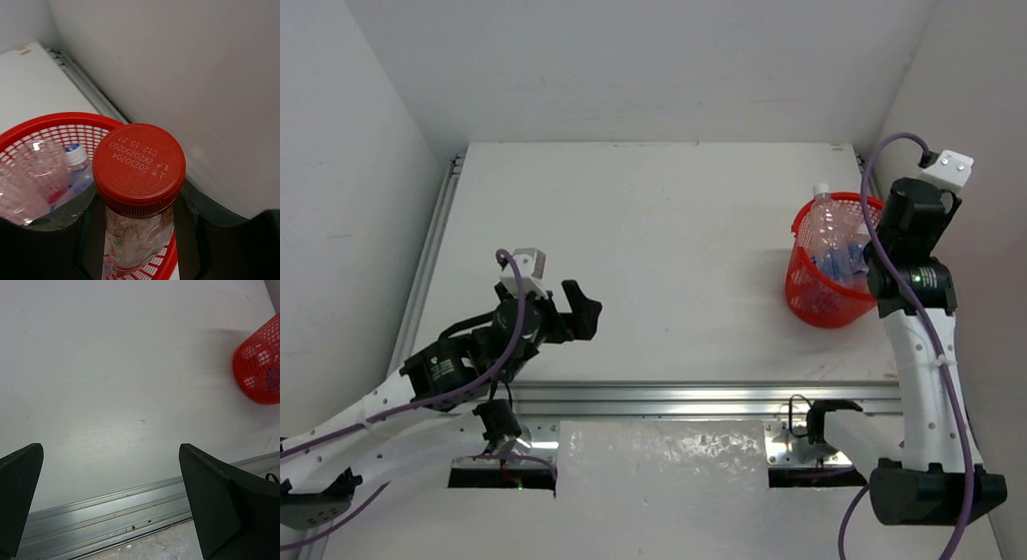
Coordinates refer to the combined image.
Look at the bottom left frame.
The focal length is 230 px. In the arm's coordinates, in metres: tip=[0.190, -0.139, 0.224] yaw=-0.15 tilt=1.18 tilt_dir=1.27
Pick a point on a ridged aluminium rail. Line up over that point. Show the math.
Ridged aluminium rail: pixel (124, 504)
Going straight down, the gripper lands at: (67, 470)
Error right in the picture ≈ 0.097 m
Error up in the picture ≈ -0.056 m
Picture right, in the arm's axes = (cos(yaw), sin(yaw)) = (cos(-0.15), sin(-0.15)) = (0.989, -0.149)
Picture up, in the arm's axes = (-sin(yaw), cos(yaw)) = (0.149, 0.989)
Move = error right × picture right + error up × picture up = 0.097 × (0.989, -0.149) + (-0.056) × (0.149, 0.989) = (0.088, -0.070) m
Goal = tip + move = (0.190, -0.139) + (0.088, -0.070) = (0.278, -0.209) m
Length of the move = √(0.088² + (-0.070)²) = 0.112 m
Lined up before moving (within 0.02 m)? 0.112 ≥ 0.02, so no
